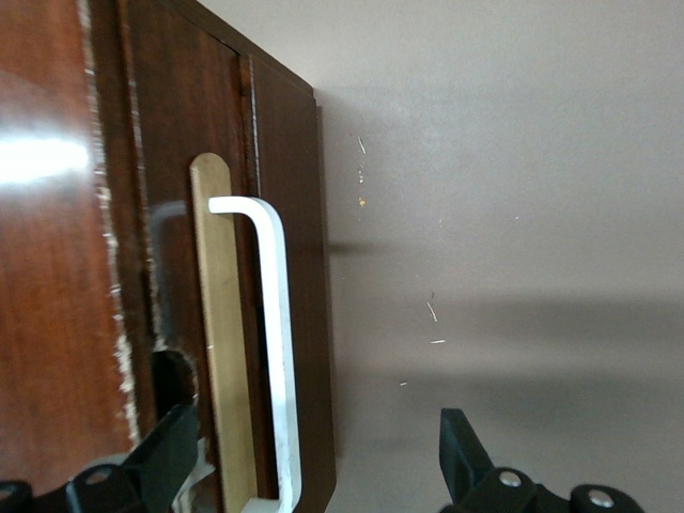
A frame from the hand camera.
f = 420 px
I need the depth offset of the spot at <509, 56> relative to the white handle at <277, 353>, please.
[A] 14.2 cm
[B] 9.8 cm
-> [B]
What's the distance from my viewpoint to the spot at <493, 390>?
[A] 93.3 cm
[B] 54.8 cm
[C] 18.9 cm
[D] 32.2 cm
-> [D]
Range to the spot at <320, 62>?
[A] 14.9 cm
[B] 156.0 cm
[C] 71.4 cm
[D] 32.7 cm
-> [D]
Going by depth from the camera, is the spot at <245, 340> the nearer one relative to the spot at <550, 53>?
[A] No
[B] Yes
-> [B]
